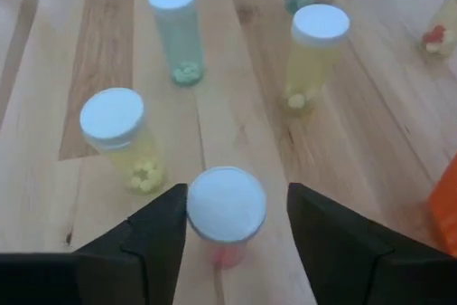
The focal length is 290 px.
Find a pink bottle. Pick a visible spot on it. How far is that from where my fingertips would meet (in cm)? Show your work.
Where the fingertips would meet: at (238, 193), depth ≈ 10.9 cm
Pink bottle: at (226, 214), depth ≈ 9.3 cm
Ahead = object depth − fingertip depth = 9.3 − 10.9 = -1.6 cm
Right of the fingertips ≈ -0.5 cm
Down from the fingertips ≈ 0.4 cm
Total distance = √(ahead² + right² + down²) = √((-1.6)² + (-0.5)² + 0.4²) = 1.7 cm
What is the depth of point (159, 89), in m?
0.205
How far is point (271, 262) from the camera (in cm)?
14.2
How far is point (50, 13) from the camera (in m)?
0.262
